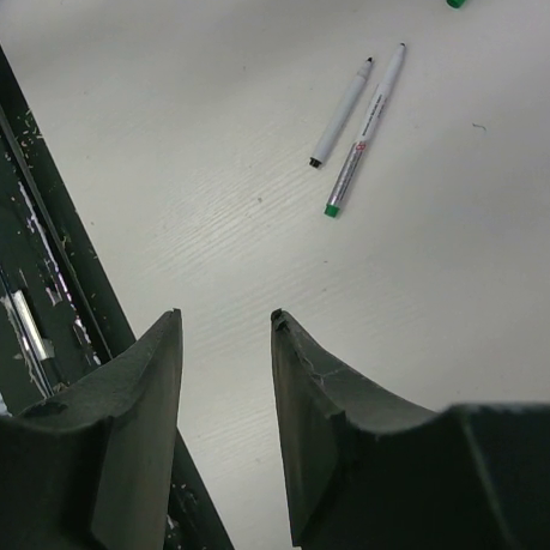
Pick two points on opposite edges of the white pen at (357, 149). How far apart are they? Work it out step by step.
Physical size ≈ 13.1 cm
Edges: (329, 216), (404, 43)
Size in pixels = √((404 − 329)² + (216 − 43)²) = 189 px
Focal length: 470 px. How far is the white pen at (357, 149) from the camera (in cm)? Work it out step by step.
Distance = focal length × physical size ÷ size in pixels = 470 × 13.1 ÷ 189 = 32.6 cm
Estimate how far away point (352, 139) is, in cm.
34.0
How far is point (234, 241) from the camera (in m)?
0.370
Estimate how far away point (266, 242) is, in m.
0.361
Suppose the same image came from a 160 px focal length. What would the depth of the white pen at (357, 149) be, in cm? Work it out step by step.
Distance = focal length × physical size ÷ size in pixels = 160 × 13.1 ÷ 189 = 11.1 cm
